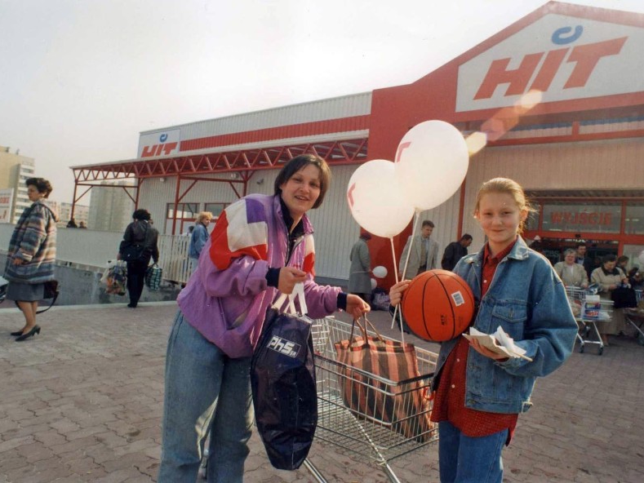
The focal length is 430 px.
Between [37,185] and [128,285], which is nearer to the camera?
[37,185]

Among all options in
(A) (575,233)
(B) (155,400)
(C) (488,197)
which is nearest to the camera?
(C) (488,197)

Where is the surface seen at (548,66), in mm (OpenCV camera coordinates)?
(4509, -3491, 8497)

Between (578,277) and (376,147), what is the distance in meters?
5.37

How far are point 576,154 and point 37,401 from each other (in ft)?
35.7

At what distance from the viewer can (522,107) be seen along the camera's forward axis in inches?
345

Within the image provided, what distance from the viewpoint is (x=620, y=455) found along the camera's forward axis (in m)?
3.57

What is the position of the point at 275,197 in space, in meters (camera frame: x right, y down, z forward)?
(-0.22, -0.21, 2.04)

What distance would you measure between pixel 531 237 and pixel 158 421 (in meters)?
10.1

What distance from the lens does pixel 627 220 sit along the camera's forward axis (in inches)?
393

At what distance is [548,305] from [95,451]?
3100 millimetres

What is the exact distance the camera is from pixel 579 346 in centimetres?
827

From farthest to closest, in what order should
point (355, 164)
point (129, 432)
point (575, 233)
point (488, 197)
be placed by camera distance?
point (355, 164), point (575, 233), point (129, 432), point (488, 197)

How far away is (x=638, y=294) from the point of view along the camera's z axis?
362 inches

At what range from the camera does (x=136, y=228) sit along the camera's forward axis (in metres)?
8.54

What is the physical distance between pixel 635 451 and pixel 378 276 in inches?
238

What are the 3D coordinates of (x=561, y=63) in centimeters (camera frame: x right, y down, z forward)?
(470, -349, 834)

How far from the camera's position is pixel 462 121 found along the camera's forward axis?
31.2 ft

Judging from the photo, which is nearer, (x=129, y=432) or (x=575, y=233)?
(x=129, y=432)

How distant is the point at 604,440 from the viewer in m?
3.86

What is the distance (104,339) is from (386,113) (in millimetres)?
7969

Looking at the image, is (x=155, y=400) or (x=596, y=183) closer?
(x=155, y=400)

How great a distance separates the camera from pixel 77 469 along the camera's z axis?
2828 millimetres
